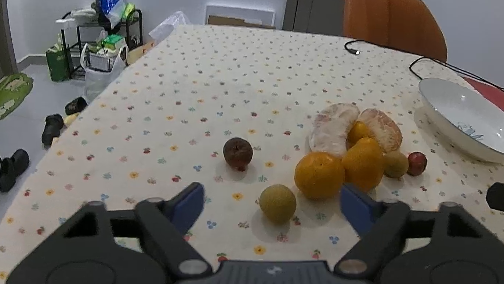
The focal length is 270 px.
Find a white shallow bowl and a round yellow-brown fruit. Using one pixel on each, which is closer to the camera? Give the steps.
White shallow bowl: at (469, 119), depth: about 36.8 cm
Round yellow-brown fruit: at (320, 171), depth: about 19.8 cm
Comparison: 19.8 < 36.8
Answer: round yellow-brown fruit
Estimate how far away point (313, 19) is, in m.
1.701
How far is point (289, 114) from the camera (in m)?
0.312
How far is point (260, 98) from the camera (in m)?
0.334
